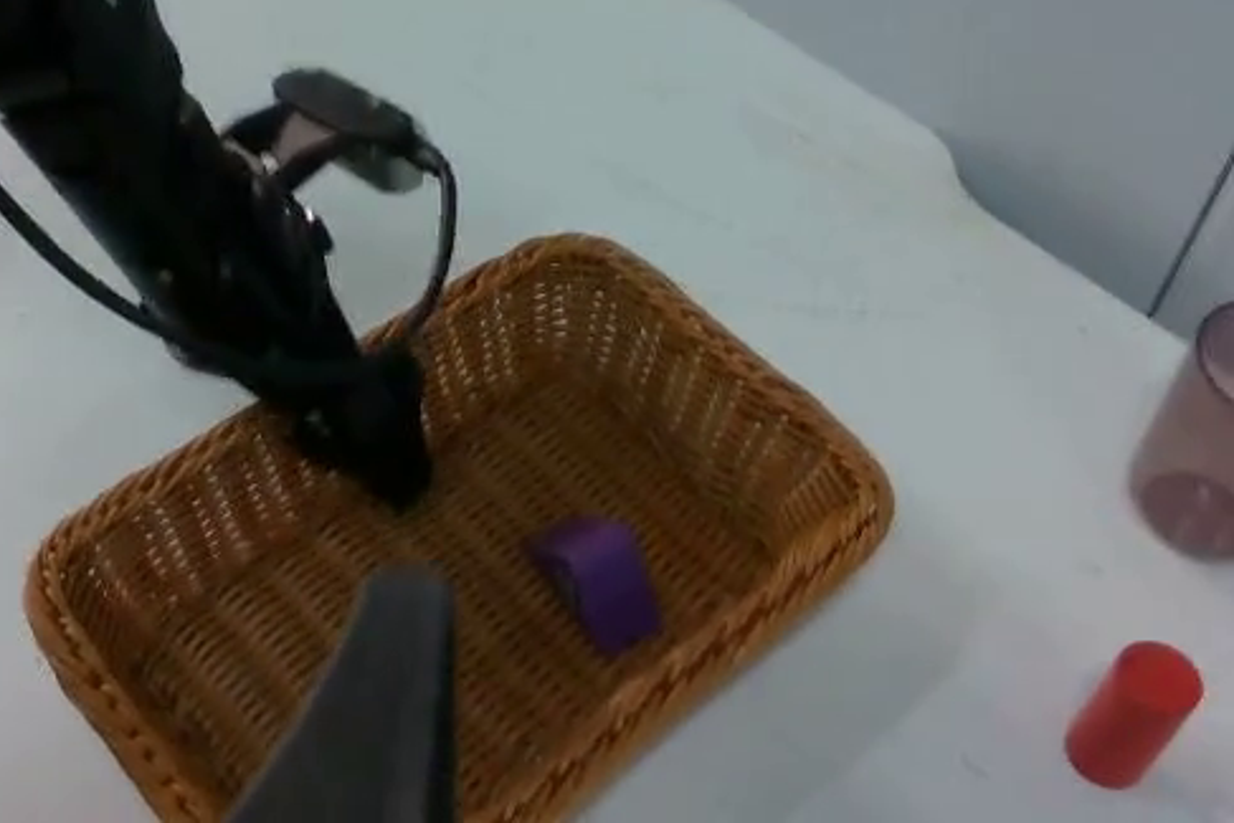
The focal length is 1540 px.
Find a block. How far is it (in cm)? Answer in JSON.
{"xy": [594, 578], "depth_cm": 60.1}
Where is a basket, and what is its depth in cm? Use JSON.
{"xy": [829, 467], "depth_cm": 61.1}
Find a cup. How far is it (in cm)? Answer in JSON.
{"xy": [1187, 429], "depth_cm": 62.4}
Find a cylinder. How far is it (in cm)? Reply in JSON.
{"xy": [1133, 715], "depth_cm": 55.0}
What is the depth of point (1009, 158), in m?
0.813
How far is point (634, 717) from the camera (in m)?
0.530
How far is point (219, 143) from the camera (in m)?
0.530
